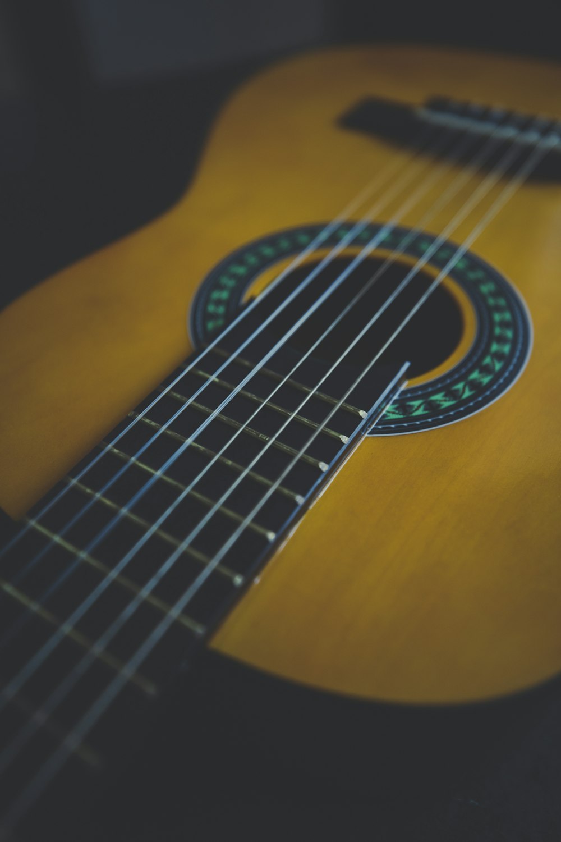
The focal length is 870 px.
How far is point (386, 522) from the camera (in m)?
0.263
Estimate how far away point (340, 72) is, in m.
0.481
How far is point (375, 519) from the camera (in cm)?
26.4
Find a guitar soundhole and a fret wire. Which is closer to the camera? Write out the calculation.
Guitar soundhole: at (407, 344), depth ≈ 36.7 cm
Fret wire: at (148, 526), depth ≈ 24.9 cm
Comparison: 24.9 < 36.7
Answer: fret wire
